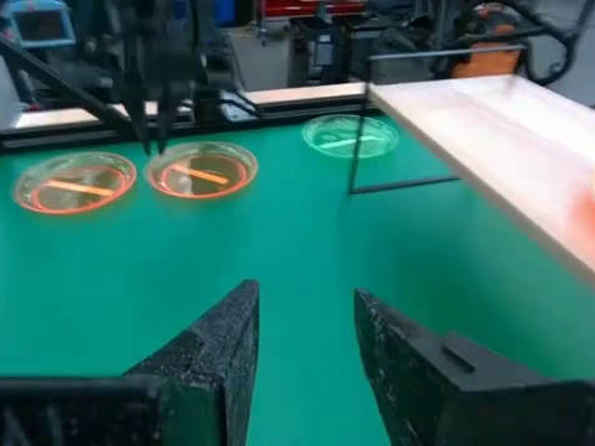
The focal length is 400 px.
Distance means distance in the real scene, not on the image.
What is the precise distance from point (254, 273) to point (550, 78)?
3.68 m

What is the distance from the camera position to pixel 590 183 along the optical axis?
29.2 cm

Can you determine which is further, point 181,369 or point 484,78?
point 484,78

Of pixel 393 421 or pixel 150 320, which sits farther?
pixel 150 320

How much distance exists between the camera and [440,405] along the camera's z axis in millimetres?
63

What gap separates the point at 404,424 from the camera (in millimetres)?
76

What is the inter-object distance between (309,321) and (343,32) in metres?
2.71

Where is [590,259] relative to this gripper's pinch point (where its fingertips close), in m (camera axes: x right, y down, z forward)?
(0.159, 0.001, 0.123)

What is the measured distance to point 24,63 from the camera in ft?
1.70

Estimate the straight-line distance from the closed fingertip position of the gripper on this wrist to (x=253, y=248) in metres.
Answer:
0.34

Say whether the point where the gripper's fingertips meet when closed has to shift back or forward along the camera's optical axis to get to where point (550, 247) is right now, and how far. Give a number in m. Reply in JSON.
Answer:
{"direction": "forward", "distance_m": 0.146}

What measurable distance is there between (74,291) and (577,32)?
13.145 ft

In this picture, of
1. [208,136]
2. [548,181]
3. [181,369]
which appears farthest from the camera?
[208,136]

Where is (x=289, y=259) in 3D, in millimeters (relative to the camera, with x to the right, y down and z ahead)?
(-10, 39, 434)

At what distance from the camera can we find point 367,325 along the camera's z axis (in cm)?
9.3

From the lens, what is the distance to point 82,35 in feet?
6.92

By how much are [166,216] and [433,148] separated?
0.31 m

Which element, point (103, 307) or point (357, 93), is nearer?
point (103, 307)

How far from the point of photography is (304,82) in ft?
9.32

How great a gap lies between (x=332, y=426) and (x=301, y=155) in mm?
418

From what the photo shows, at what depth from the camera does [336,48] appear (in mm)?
2732

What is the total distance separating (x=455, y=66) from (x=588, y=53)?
1949mm

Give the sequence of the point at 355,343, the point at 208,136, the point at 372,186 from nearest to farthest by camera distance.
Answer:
the point at 355,343 → the point at 372,186 → the point at 208,136

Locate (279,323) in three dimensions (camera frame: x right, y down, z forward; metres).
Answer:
(-0.017, 0.092, 0.364)

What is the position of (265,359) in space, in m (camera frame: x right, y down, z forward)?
(-0.027, 0.114, 0.332)

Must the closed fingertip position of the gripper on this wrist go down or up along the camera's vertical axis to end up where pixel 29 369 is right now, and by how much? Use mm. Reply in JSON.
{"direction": "down", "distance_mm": 102}

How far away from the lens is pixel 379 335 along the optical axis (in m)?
0.09
